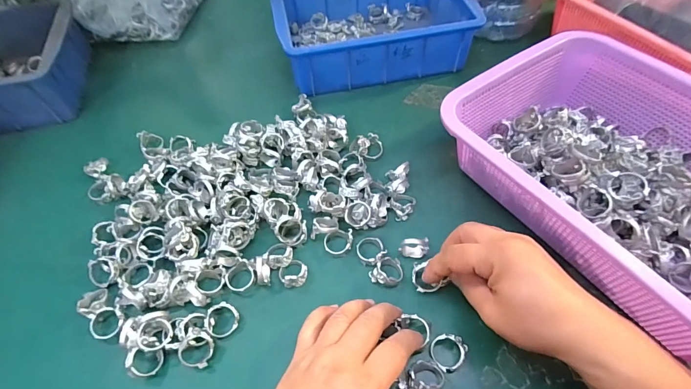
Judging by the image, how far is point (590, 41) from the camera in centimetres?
36.9

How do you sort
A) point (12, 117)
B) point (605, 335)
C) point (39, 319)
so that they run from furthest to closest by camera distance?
1. point (12, 117)
2. point (39, 319)
3. point (605, 335)

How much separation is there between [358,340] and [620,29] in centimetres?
43.3

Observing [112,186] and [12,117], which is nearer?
[112,186]

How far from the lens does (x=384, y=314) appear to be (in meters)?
0.268

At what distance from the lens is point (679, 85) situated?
332 mm

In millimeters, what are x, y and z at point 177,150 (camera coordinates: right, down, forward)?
(-186, -48, 397)

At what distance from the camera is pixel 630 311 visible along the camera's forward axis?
28.1cm

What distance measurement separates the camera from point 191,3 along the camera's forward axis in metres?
0.577

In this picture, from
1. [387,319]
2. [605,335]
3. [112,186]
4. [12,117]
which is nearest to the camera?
[605,335]

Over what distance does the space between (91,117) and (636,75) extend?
2.022 feet

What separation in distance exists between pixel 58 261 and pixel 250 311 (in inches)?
7.71

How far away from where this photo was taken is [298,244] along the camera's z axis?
0.337 meters

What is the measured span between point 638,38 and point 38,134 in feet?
2.269

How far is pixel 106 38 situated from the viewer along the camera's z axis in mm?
531

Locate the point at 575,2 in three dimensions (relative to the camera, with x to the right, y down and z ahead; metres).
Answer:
(0.272, -0.227, 0.424)

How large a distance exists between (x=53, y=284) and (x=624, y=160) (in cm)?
50.4

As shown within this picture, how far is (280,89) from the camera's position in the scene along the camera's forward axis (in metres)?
0.484

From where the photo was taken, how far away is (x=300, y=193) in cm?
37.2

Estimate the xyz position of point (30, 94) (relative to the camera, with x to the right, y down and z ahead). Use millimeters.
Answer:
(-356, -113, 404)

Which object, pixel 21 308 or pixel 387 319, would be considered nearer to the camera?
pixel 387 319

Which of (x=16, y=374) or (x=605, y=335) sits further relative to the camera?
(x=16, y=374)

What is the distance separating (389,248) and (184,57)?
1.383ft
